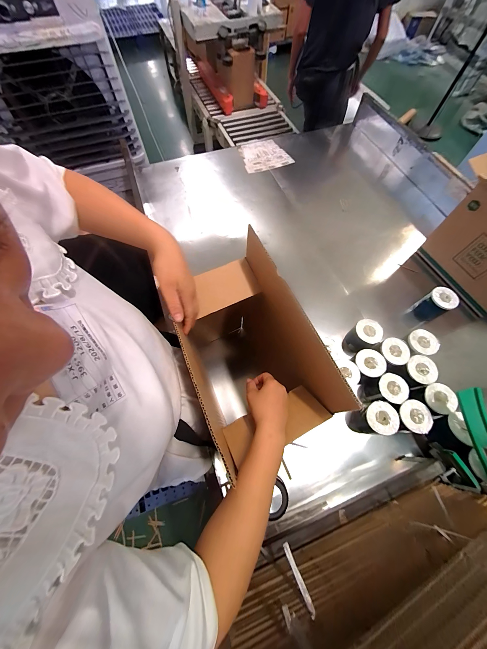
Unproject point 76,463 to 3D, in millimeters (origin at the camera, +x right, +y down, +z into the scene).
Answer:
(-144, 120, 203)

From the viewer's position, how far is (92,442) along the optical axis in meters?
0.216

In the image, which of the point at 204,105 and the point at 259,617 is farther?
the point at 204,105

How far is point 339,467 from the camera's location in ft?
2.535

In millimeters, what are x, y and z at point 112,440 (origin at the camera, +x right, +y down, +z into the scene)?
(-129, 115, 232)

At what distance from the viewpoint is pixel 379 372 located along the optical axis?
74.8 cm

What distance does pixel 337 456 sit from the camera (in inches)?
31.63

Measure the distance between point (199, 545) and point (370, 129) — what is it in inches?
80.00

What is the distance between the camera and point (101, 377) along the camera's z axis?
254mm

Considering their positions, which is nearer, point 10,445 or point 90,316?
point 10,445

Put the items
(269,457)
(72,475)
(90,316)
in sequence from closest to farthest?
1. (72,475)
2. (90,316)
3. (269,457)

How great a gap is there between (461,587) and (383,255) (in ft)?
3.323

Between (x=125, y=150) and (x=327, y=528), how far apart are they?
170.6cm

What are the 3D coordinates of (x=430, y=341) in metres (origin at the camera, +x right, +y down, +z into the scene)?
(0.624, 0.057, 0.786)

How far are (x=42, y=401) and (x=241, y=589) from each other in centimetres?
28.9

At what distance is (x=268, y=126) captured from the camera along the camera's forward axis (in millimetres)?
1910

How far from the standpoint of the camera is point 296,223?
1219 millimetres

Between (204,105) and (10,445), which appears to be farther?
(204,105)

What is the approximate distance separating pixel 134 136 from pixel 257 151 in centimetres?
73.5

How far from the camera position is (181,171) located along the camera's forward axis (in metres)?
1.336

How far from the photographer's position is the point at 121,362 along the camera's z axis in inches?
11.60

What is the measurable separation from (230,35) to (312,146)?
103.6 centimetres

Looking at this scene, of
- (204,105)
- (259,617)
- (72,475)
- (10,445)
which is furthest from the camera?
(204,105)
